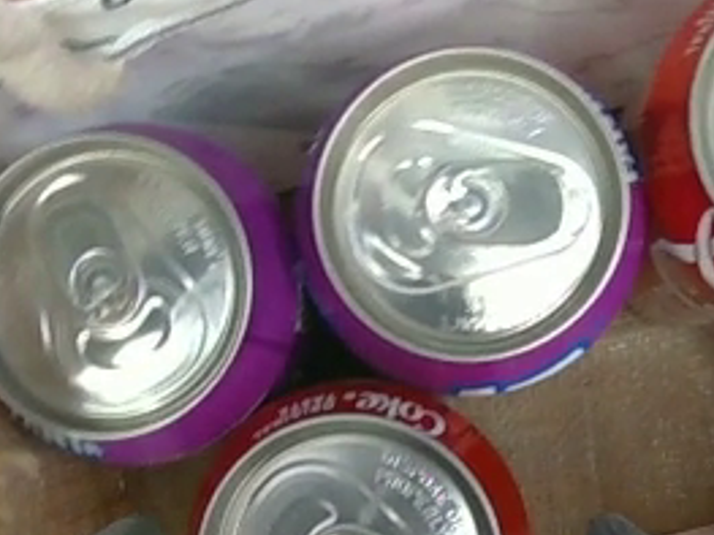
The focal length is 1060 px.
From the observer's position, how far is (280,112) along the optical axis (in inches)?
8.93

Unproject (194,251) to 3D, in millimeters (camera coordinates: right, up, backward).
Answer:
(-29, 2, -189)

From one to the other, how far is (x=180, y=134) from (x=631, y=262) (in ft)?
0.276

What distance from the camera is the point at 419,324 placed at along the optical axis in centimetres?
18.7

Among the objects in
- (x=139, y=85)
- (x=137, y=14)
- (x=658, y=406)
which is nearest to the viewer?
(x=137, y=14)

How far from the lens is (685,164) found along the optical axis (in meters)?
0.185

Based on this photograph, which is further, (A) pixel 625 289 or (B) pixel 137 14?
(A) pixel 625 289

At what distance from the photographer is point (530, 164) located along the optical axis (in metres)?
0.186

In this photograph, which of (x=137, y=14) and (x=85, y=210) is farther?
(x=85, y=210)

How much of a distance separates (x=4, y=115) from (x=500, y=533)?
0.357 ft

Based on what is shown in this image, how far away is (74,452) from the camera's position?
0.195 metres

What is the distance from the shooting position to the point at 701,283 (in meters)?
0.199

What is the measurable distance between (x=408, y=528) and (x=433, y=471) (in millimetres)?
11

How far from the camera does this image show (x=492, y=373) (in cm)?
18.9

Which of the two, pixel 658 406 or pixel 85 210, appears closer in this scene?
pixel 85 210

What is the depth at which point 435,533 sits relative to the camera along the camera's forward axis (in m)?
0.180

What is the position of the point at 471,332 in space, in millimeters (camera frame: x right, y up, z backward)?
(20, -12, -186)

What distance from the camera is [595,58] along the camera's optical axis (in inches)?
9.67

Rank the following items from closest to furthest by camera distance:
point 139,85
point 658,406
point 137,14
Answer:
point 137,14
point 139,85
point 658,406

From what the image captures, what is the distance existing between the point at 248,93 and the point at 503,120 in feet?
0.174

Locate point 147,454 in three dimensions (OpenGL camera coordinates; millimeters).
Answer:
(-39, -35, -195)

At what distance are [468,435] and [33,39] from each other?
0.317 feet
